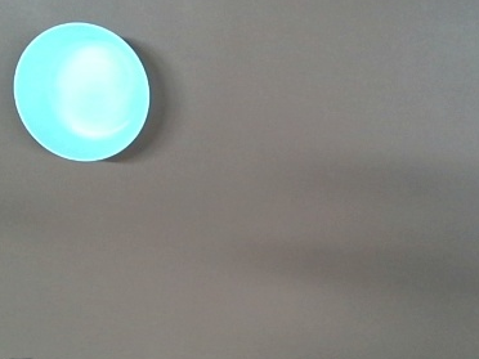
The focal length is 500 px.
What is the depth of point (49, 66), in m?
0.450
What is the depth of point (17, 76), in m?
0.432
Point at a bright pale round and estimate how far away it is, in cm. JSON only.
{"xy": [80, 81], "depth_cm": 46.8}
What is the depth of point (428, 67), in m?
0.461
